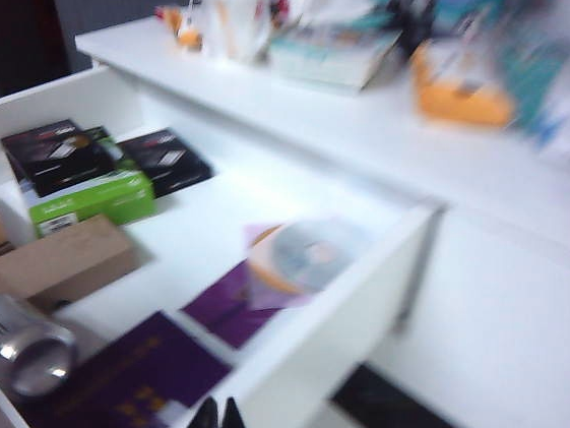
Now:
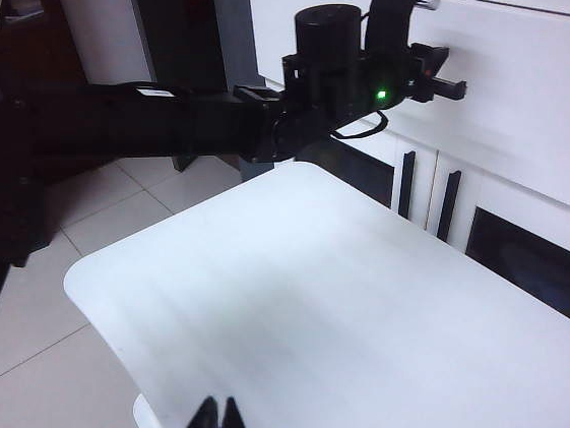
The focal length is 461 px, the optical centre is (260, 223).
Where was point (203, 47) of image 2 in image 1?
hidden
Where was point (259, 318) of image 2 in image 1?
out of view
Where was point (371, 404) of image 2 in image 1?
out of view
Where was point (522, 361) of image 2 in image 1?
out of view
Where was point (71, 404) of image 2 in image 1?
out of view
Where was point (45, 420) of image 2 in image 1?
out of view
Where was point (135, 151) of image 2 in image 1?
moved
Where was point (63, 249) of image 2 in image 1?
out of view
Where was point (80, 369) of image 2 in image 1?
out of view
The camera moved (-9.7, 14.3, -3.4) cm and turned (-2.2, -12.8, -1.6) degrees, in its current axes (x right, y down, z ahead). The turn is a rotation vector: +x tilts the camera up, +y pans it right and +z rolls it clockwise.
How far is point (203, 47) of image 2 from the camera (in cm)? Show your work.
In image 1: hidden, so can't triangulate
Depth by eye ≈ 216.7 cm
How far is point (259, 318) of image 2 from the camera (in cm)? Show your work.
In image 1: out of view, so can't triangulate
Depth by eye ≈ 58.8 cm
